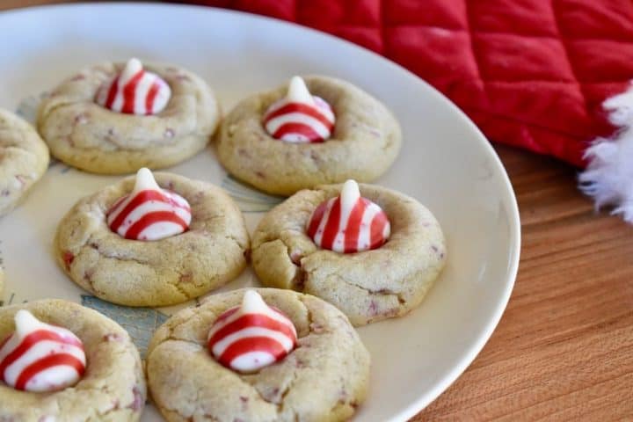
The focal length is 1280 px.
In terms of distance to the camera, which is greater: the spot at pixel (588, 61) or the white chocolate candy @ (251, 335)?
spot at pixel (588, 61)

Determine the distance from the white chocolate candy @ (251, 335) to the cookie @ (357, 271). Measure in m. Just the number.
0.042

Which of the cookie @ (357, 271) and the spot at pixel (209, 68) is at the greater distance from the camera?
spot at pixel (209, 68)

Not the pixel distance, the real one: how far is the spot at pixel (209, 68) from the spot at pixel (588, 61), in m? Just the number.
0.130

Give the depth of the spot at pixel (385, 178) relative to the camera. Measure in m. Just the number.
0.402

